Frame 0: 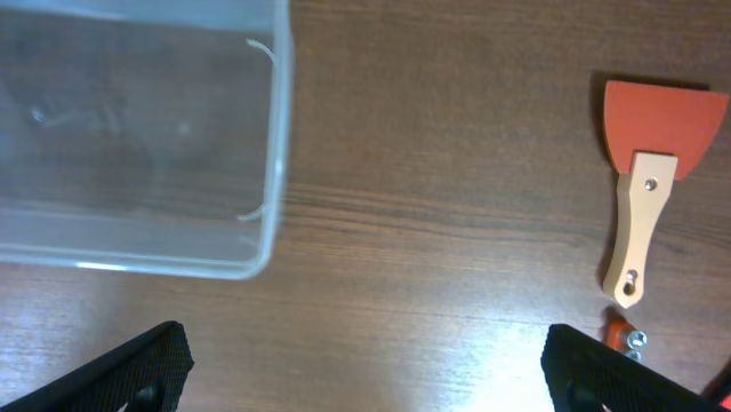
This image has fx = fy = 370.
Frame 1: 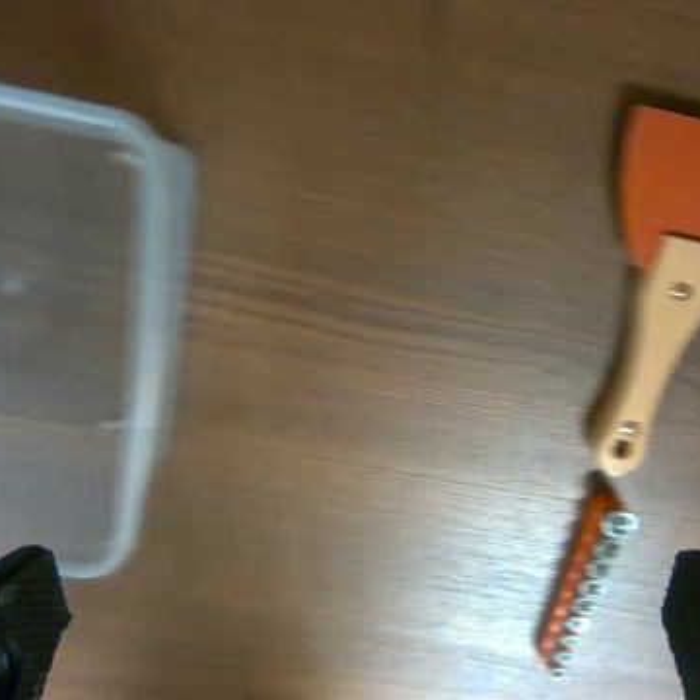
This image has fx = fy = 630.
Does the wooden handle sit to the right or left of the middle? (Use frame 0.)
right
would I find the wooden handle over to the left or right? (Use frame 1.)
right
